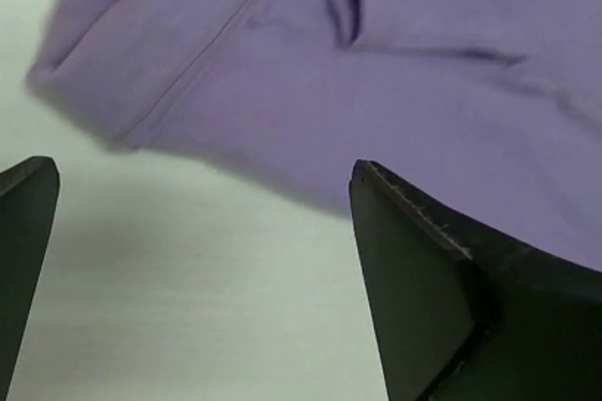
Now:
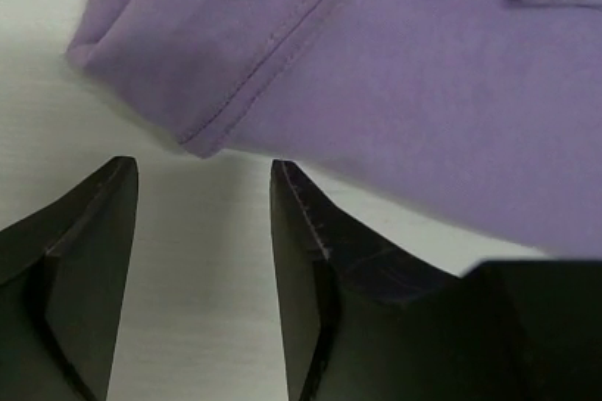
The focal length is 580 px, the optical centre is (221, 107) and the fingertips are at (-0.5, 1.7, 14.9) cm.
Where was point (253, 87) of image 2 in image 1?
[170, 98]
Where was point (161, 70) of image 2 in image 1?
[105, 85]
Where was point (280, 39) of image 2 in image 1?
[189, 62]
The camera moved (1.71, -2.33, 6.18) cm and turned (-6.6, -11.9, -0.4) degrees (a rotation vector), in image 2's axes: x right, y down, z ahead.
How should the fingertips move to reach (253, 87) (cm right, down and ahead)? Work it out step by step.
Same point in image 1: (170, 98)
Lens distortion: small
Corrected for the turn = (170, 98) rotated by (6.6, 11.9, 0.4) degrees = (291, 30)
Shift in y = 30 - 87 = -57 px
Pixels from centre = 30 - 107 = -77 px
Depth = (focal length · move down - pixels from centre · move ahead) / shift = (580 · (-2.33) - (-77) · 6.18) / (-57) = (-1351.4 - (-475.86)) / (-57) = -875.54 / (-57) = 15.4 cm
Right of the camera = (x - centre x) · depth / focal length = (253 - 221) · 15.4 / 580 = 0.8 cm
Down from the camera = (y - centre y) · depth / focal length = (87 - 107) · 15.4 / 580 = -0.5 cm
From the fingertips = (right, down, depth) - fingertips = (0.8, -0.5, 15.4) - (-0.5, 1.7, 14.9) = (1.3, -2.2, 0.5) cm
Would the fingertips close on that exact spot? no
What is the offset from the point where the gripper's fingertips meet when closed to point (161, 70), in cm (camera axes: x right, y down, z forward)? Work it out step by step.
Same point in image 1: (105, 85)
Lens distortion: small
Corrected for the turn = (105, 85) rotated by (6.6, 11.9, 0.4) degrees = (227, 18)
Shift in x = 227 - 161 = 66 px
Pixels from centre = 227 - 221 = 6 px
Depth = (focal length · move right - pixels from centre · move ahead) / shift = (580 · 1.71 - 6 · 6.18) / 66 = (991.8 - 37.08) / 66 = 954.72 / 66 = 14.5 cm
Right of the camera = (x - centre x) · depth / focal length = (161 - 221) · 14.5 / 580 = -1.5 cm
Down from the camera = (y - centre y) · depth / focal length = (70 - 107) · 14.5 / 580 = -0.9 cm
From the fingertips = (right, down, depth) - fingertips = (-1.5, -0.9, 14.5) - (-0.5, 1.7, 14.9) = (-1.0, -2.6, -0.4) cm
Would the fingertips close on that exact spot? no
